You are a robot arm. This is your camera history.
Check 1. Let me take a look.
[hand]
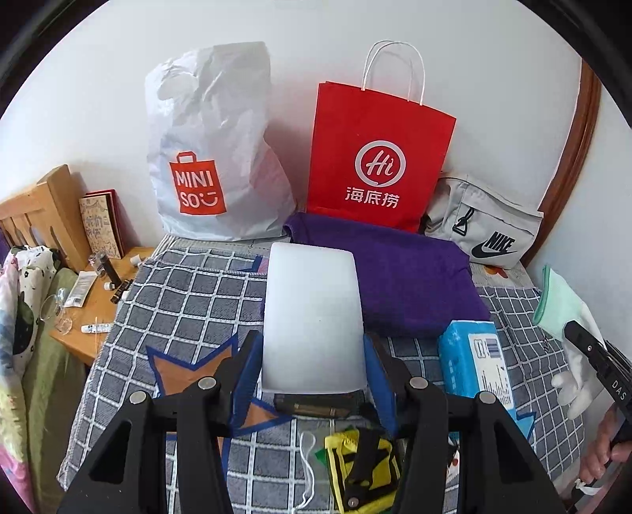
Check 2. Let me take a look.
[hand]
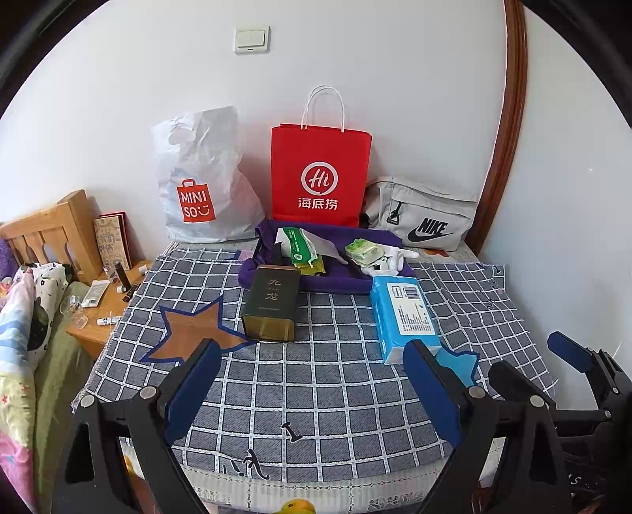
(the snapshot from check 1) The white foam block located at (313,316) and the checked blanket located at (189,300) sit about 28 centimetres from each other.
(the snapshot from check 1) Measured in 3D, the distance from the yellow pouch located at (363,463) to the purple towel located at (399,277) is 30 centimetres.
